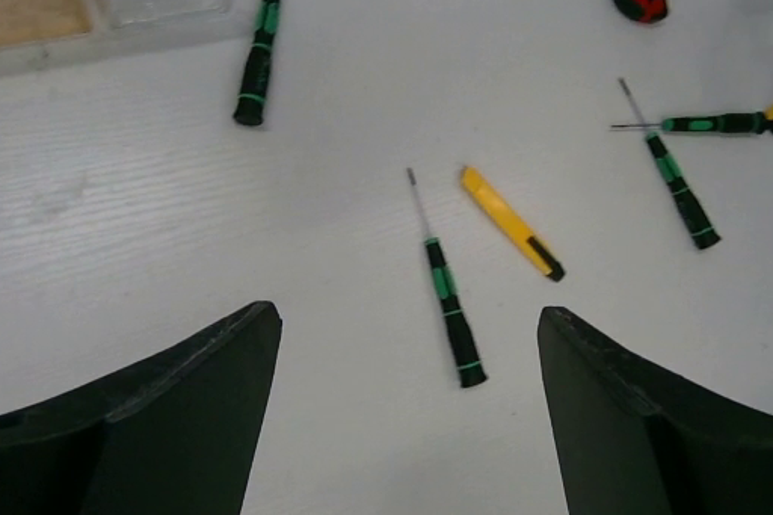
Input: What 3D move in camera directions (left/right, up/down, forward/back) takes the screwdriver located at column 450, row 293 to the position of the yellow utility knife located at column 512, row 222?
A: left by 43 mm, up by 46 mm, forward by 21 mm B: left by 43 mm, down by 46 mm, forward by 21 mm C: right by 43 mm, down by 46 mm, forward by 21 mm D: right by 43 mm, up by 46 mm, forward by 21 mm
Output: D: right by 43 mm, up by 46 mm, forward by 21 mm
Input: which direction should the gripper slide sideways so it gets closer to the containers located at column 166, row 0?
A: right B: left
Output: B: left
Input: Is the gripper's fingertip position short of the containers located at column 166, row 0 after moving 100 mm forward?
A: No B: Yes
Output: B: Yes
